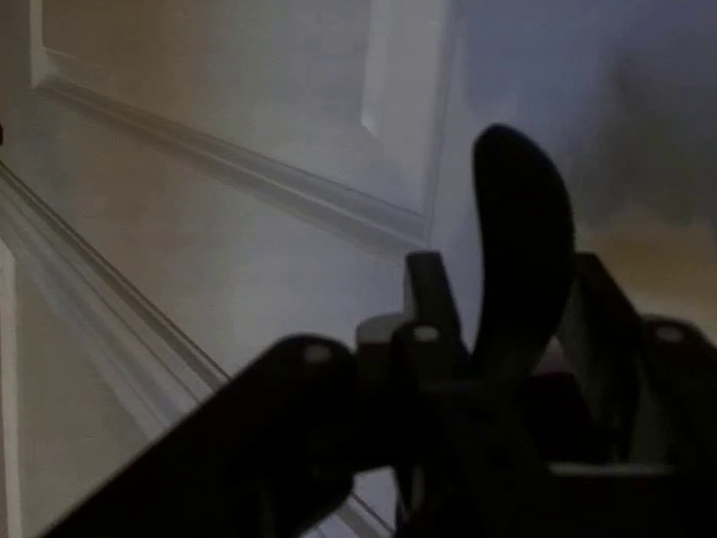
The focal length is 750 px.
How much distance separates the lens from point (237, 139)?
0.387 m

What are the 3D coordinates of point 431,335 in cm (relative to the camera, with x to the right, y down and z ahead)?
(1.3, 1.1, 12.7)

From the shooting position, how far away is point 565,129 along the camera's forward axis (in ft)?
0.691

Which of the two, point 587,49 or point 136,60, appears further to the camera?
point 136,60

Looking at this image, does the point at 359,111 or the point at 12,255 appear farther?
the point at 12,255

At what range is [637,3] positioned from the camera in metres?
0.188

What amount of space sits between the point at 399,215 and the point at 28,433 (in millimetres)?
758

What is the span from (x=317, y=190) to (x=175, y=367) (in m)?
0.185

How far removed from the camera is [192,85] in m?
0.429

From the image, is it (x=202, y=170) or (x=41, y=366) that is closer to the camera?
(x=202, y=170)

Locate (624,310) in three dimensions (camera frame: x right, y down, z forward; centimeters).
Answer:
(5.0, 0.8, 13.9)

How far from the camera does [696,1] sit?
0.174 metres

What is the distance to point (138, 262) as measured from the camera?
1.723ft

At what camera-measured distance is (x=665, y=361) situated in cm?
11.9

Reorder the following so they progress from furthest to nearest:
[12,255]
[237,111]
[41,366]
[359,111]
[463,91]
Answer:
1. [12,255]
2. [41,366]
3. [237,111]
4. [359,111]
5. [463,91]

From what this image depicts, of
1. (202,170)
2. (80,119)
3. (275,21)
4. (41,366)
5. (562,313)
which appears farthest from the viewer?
(41,366)

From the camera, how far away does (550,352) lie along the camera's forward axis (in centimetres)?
17.1

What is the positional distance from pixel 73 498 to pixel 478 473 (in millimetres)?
728

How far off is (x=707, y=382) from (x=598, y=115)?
11.2 cm

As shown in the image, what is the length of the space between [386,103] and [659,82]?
4.56 inches

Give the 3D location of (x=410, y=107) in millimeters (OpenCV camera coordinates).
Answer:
(19, -59, 268)

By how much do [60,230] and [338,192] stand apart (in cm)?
45.9

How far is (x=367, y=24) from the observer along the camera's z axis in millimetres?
284
